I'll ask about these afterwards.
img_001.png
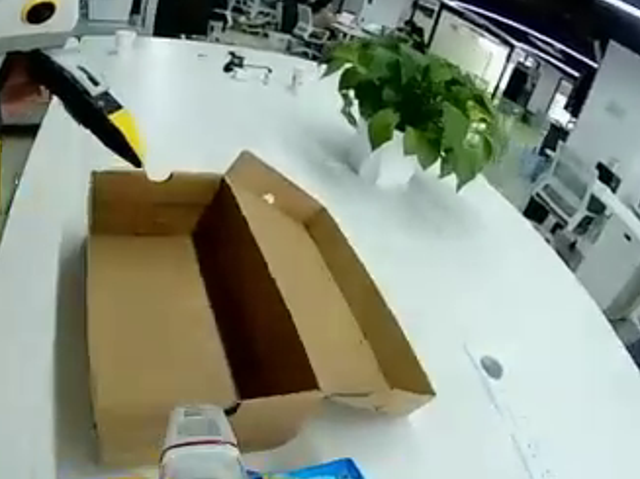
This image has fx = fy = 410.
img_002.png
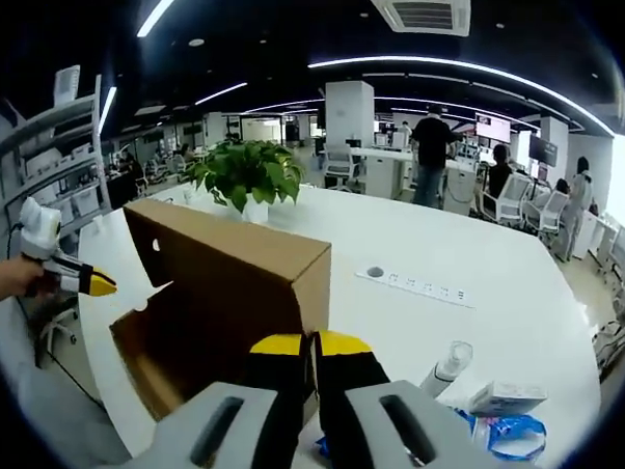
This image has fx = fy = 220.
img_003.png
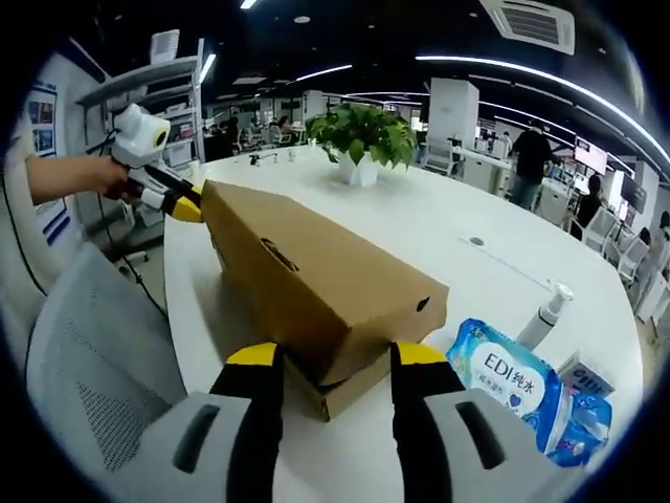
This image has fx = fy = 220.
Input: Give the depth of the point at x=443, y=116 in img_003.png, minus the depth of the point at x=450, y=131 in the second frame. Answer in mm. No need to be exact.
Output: 2248
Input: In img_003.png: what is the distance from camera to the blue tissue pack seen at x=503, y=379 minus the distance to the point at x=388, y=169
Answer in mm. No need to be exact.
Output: -867
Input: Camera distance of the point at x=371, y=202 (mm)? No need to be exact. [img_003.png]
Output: 614
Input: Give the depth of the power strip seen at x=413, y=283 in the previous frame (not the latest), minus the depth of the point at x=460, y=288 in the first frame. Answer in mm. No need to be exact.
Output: -192
